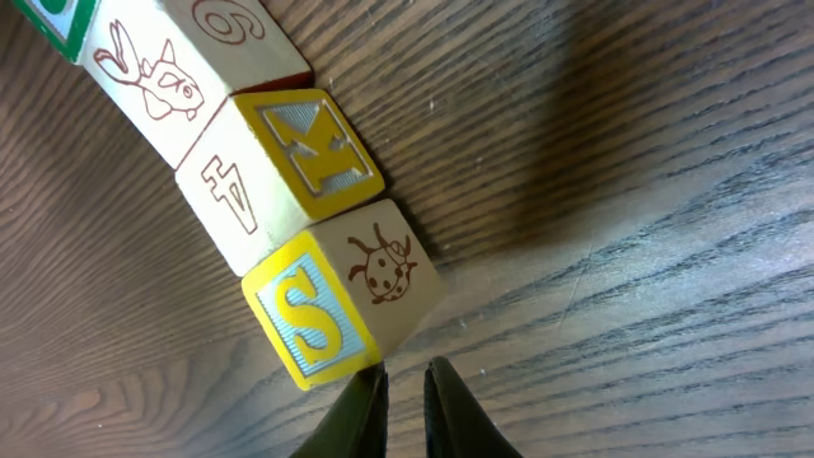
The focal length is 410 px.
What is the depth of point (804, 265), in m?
0.082
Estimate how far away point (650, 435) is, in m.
0.115
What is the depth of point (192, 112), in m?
0.090
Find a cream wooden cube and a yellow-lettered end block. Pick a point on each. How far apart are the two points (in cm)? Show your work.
Cream wooden cube: pixel (344, 291), depth ~ 8.5 cm
Yellow-lettered end block: pixel (298, 298), depth ~ 9.1 cm
Gap across the image ~ 1.1 cm
Depth gap = 9.1 - 8.5 = 0.6 cm
Distance = sqrt(gap across the image**2 + depth gap**2) = sqrt(1.1**2 + 0.6**2) = 1.3 cm
